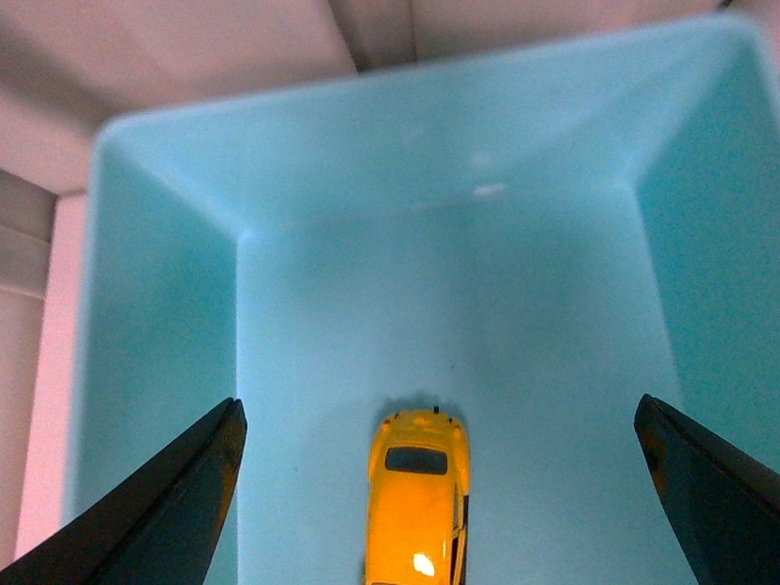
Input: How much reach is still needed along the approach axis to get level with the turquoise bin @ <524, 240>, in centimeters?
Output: 16.0 centimeters in the pointing direction.
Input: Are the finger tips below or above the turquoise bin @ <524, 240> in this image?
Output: The finger tips appear below the turquoise bin @ <524, 240> in the image.
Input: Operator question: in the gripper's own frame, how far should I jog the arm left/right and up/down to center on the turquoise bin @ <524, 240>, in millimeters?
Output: It's 62 millimeters to the right and 32 millimeters down in the gripper's frame.
